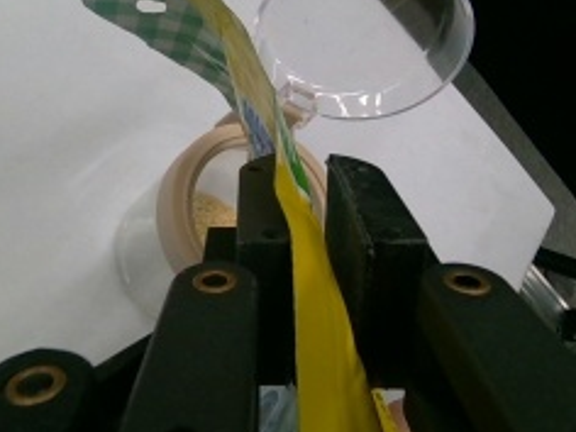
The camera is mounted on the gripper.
Prompt: From this vantage point, how far off is the surface at (364, 198)? Use centimeters. No need to be exact.
Response: 9

Prompt: From this vantage point, how far off is the surface at (401, 220)? Use centimeters. No need to be exact.
Response: 9

Prompt: From this vantage point, how far off is the surface at (328, 377)? Use centimeters. No need to be exact.
Response: 8

Prompt: From this vantage point, how far off is the surface at (486, 350)? Use centimeters. No need to be exact.
Response: 6

Prompt: From this vantage point, how far off is the surface at (428, 213)? Use centimeters. No need to be exact.
Response: 40

Prompt: From this vantage point, how far off is the surface at (340, 360)? Use centimeters. No need to be exact.
Response: 8

Prompt: How far away does the surface at (467, 115) sit from the point where this was shot? Use centimeters. No need to be exact.
Response: 45

Prompt: The surface at (401, 220) and the surface at (467, 115): distance? Use centimeters. No need to be exact.
Response: 40

